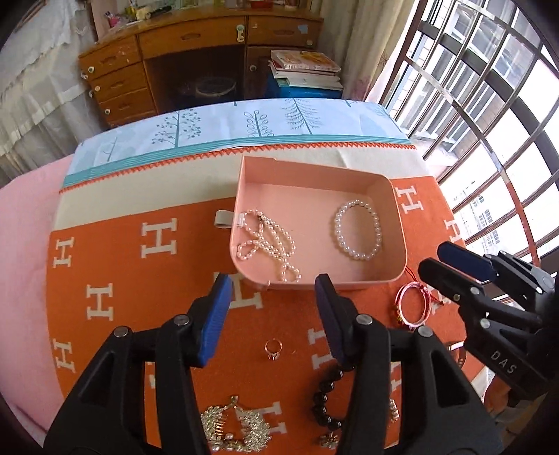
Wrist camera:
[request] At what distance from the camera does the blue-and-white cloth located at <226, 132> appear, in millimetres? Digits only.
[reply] 302
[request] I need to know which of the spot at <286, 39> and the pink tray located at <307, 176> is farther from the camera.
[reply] spot at <286, 39>
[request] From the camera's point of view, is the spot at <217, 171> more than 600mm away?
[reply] no
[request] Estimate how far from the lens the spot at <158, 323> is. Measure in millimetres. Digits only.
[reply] 181
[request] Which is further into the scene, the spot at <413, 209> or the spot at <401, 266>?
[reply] spot at <413, 209>
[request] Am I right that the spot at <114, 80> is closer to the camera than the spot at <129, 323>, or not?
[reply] no
